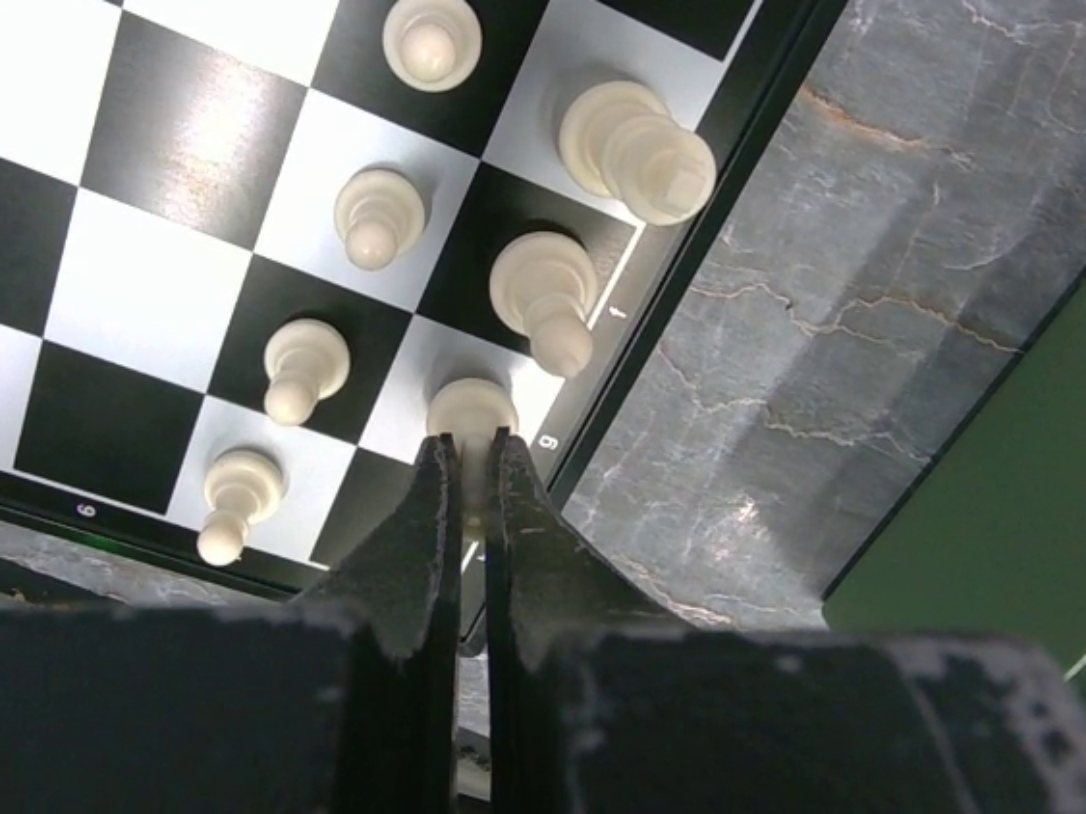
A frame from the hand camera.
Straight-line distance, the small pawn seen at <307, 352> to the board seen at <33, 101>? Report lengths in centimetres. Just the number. 6.2
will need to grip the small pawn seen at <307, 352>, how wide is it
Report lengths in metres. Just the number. 0.015
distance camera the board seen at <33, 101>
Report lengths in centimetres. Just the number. 13.9
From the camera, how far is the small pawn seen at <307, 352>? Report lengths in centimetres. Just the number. 15.4
